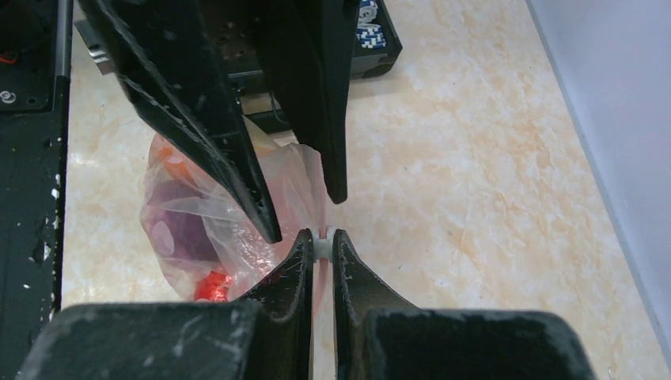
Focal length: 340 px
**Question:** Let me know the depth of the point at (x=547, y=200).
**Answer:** About 0.487 metres

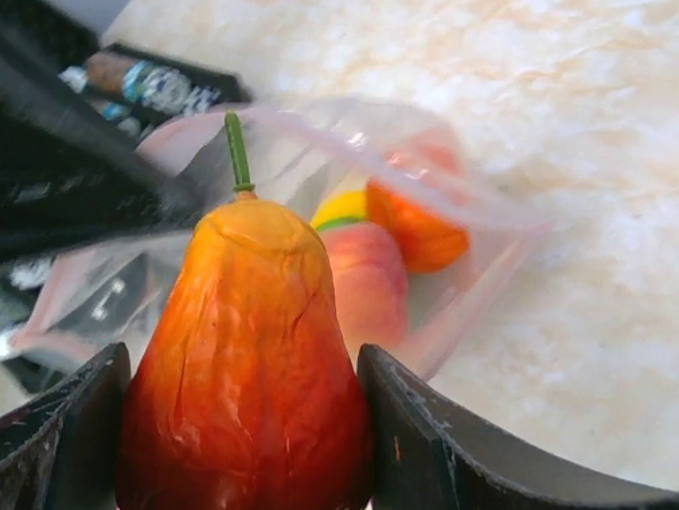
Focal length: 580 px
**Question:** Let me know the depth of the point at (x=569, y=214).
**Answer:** About 0.422 metres

